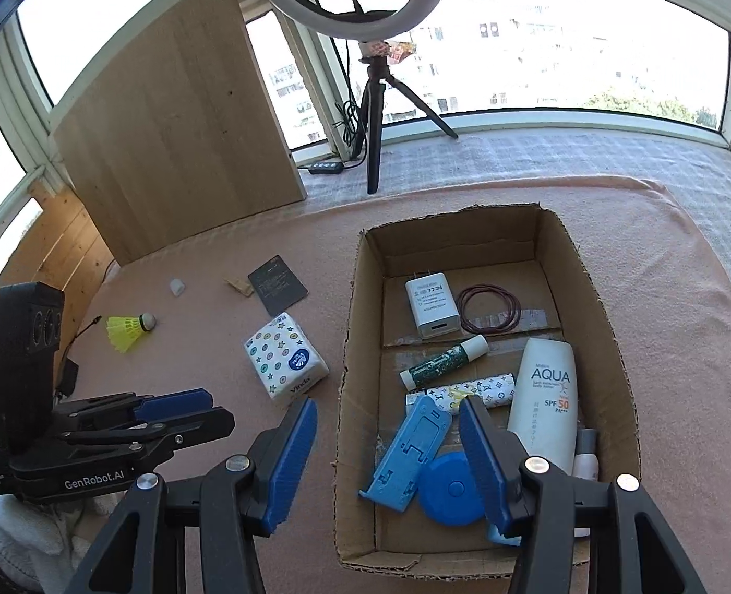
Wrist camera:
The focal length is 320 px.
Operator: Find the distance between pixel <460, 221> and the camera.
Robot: 10.5 inches
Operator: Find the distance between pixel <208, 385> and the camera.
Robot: 12.4 inches
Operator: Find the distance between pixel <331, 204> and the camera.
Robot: 17.8 inches
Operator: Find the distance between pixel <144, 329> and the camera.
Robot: 16.0 inches
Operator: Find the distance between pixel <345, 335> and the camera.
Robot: 11.8 inches
